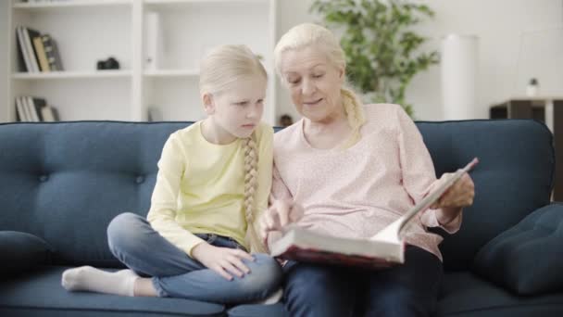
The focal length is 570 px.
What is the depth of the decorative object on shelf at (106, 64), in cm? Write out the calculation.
Opposite edges: (96, 64), (119, 64)
Actual span: about 15.6 cm
Span in pixels = 119 - 96 = 23 px
Depth = focal length * actual span / span in pixels = 570 * 15.6 / 23 = 386.6 cm
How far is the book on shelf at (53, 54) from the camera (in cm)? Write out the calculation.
Opposite edges: (47, 33), (57, 71)
Actual span: about 26.0 cm
Span in pixels = sqrt((57 - 47)^2 + (71 - 33)^2) = 39 px
Depth = focal length * actual span / span in pixels = 570 * 26.0 / 39 = 380.0 cm
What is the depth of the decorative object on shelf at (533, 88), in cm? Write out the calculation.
Opposite edges: (532, 77), (532, 96)
Actual span: about 12.0 cm
Span in pixels = 96 - 77 = 19 px
Depth = focal length * actual span / span in pixels = 570 * 12.0 / 19 = 360.0 cm
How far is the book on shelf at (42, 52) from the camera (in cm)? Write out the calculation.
Opposite edges: (36, 36), (46, 72)
Actual span: about 24.8 cm
Span in pixels = sqrt((46 - 36)^2 + (72 - 36)^2) = 37 px
Depth = focal length * actual span / span in pixels = 570 * 24.8 / 37 = 382.1 cm
